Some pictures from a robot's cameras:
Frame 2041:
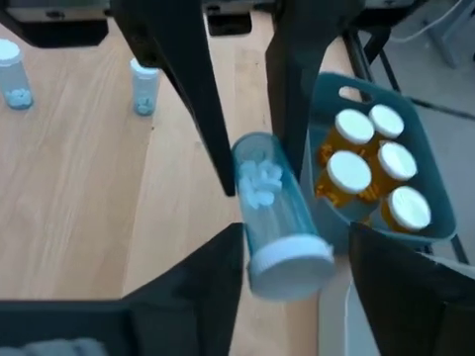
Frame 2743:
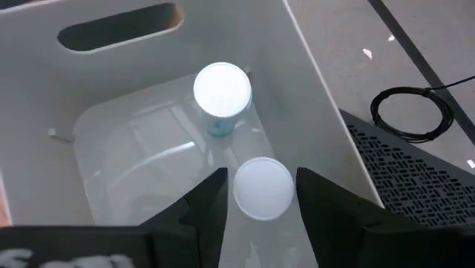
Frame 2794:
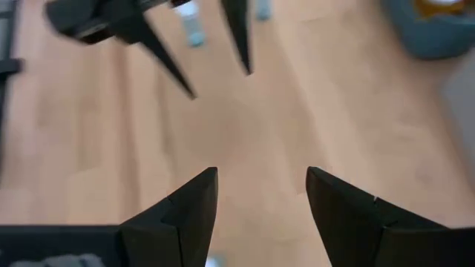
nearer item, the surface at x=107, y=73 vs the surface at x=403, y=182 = The surface at x=403, y=182.
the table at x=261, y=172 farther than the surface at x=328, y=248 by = 21.1 centimetres.
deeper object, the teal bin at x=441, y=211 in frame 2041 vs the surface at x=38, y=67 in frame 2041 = The surface at x=38, y=67 in frame 2041.
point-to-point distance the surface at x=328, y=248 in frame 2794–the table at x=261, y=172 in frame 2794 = 21.1 centimetres.
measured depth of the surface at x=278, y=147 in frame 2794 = 30.6 centimetres.
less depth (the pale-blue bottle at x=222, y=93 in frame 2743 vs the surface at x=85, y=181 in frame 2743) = The pale-blue bottle at x=222, y=93 in frame 2743.
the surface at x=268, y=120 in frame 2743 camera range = 15.6 centimetres.
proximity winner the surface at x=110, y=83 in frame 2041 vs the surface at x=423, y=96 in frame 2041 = The surface at x=110, y=83 in frame 2041.
